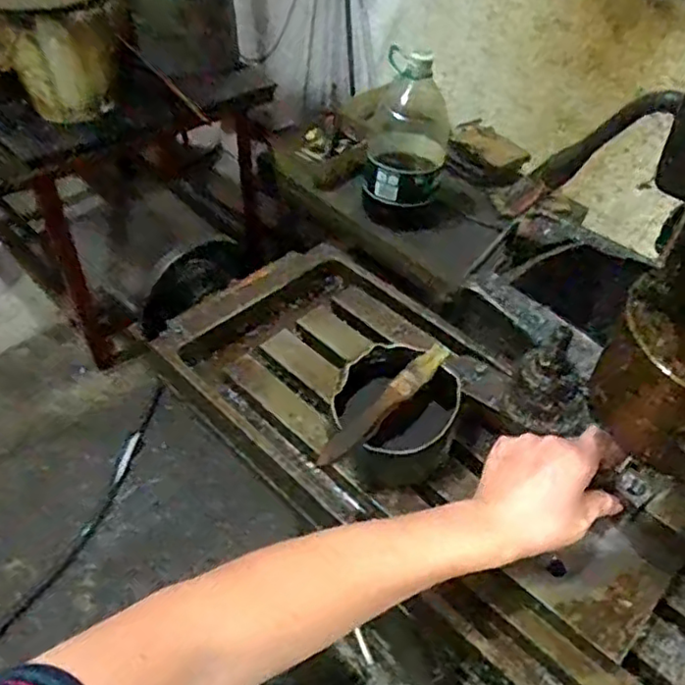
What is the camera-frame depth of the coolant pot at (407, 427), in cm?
54.3
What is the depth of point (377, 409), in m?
0.51
